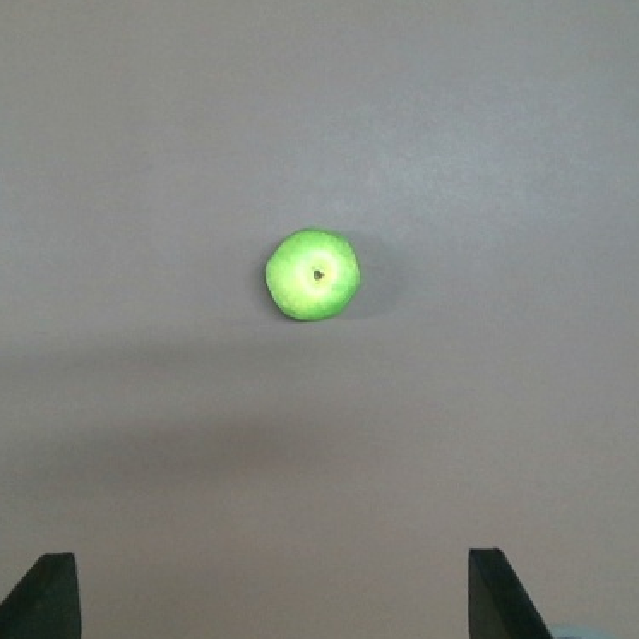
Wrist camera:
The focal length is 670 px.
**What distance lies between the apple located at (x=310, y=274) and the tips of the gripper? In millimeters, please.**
Roughly 378 mm.

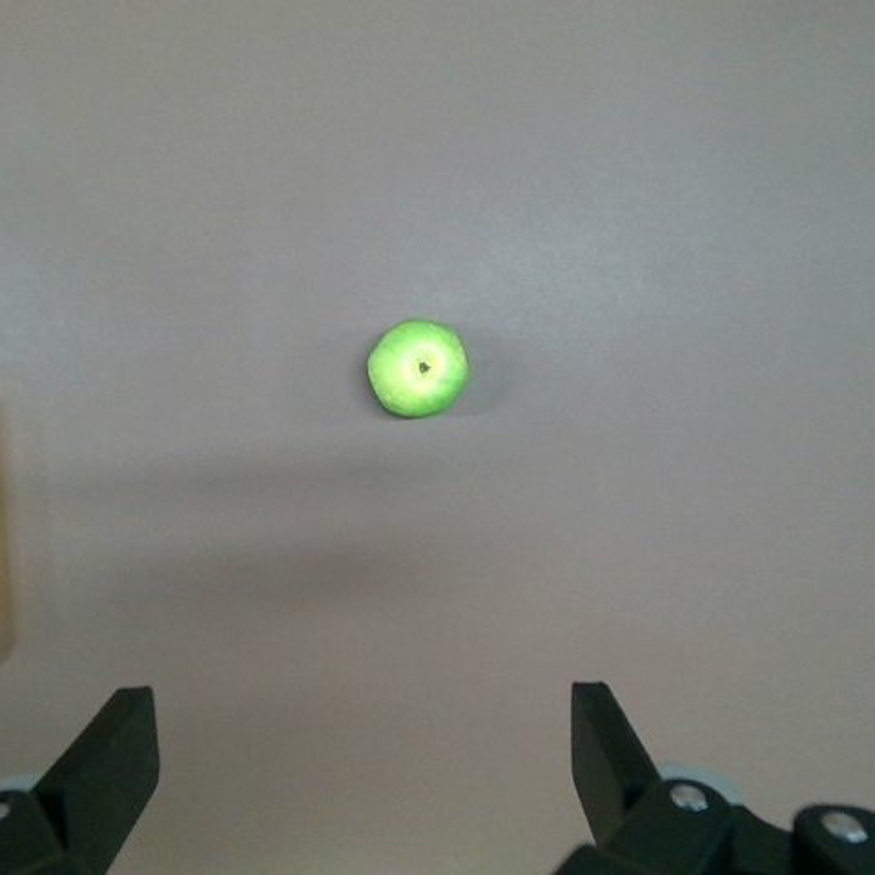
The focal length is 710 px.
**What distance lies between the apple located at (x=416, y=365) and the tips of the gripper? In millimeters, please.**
Roughly 387 mm.

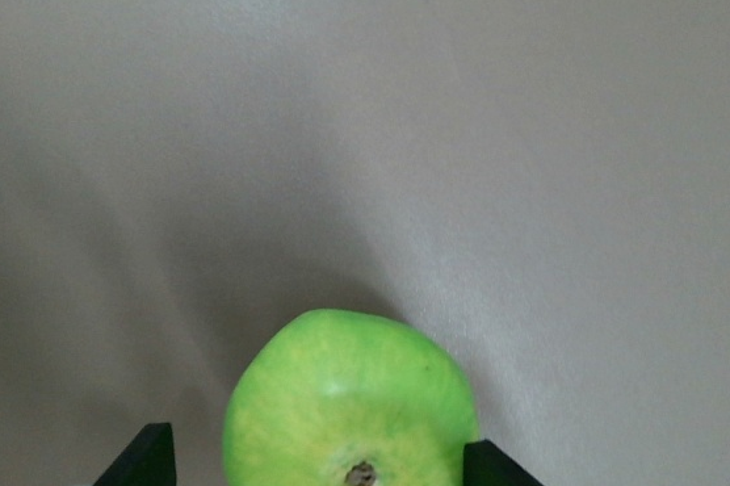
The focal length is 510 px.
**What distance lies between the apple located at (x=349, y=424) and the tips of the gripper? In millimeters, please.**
Roughly 37 mm.

